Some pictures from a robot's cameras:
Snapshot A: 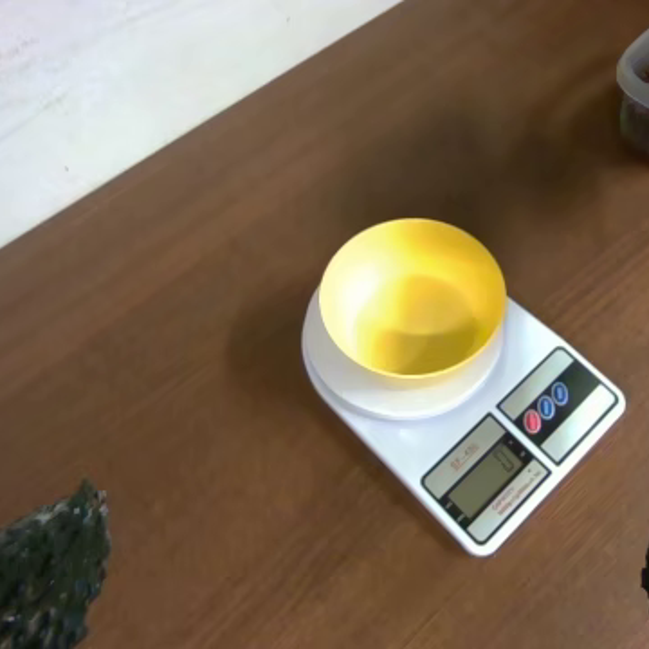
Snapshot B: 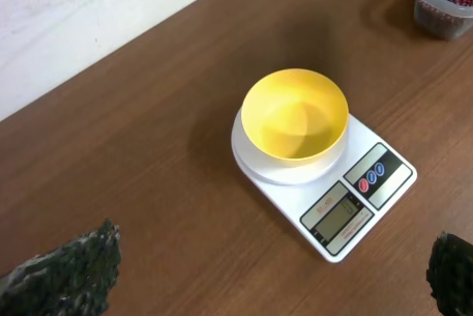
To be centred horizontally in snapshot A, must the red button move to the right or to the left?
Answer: left
